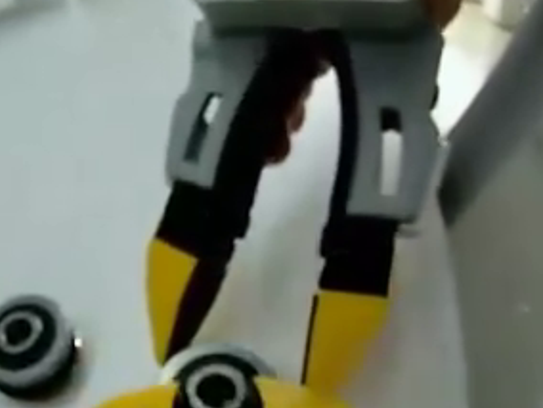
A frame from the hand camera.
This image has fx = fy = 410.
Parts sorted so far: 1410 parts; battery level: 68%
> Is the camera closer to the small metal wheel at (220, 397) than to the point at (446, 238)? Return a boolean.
True
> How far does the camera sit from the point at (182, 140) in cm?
14.0
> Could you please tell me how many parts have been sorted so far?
So far, 1410 parts have been sorted.
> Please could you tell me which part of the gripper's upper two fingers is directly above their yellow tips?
The black sections
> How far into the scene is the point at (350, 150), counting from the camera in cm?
12.1
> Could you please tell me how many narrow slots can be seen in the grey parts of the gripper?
Two slots
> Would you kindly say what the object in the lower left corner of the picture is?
A round black and silver wheel-like part
